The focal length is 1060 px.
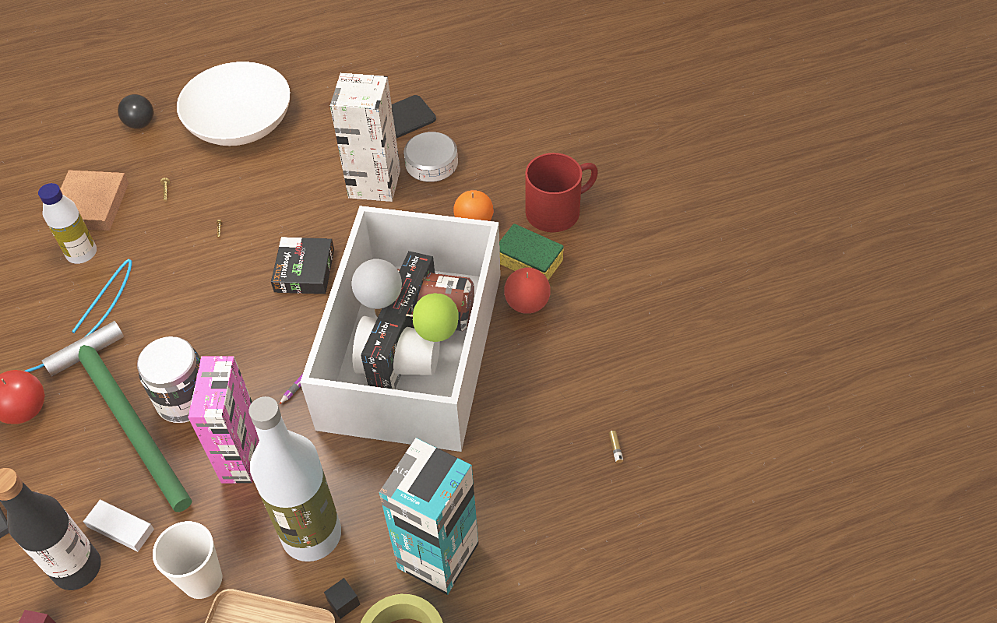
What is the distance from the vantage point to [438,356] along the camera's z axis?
1460 mm

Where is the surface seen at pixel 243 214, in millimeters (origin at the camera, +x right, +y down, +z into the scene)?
(-399, -152, 1653)

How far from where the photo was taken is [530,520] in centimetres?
133.5

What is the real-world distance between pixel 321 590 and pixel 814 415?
0.682m

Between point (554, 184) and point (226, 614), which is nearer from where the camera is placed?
point (226, 614)

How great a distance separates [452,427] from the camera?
1.347 metres

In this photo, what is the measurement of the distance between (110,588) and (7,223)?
0.664 m

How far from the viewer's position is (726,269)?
156.8 cm

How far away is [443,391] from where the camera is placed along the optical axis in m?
1.449

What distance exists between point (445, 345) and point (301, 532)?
0.365 meters

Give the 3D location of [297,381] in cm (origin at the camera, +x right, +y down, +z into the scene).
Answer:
(-27.7, 9.7, 145.5)

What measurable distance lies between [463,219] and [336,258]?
0.234 m

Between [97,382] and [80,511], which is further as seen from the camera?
[97,382]

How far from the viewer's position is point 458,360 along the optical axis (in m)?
1.479

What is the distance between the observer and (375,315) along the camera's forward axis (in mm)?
1528

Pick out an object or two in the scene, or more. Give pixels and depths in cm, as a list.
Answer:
- bottle [292,486]: 115.8 cm
- cup [186,557]: 128.7 cm

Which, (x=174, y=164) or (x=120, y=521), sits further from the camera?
(x=174, y=164)

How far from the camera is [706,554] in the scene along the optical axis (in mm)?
1304
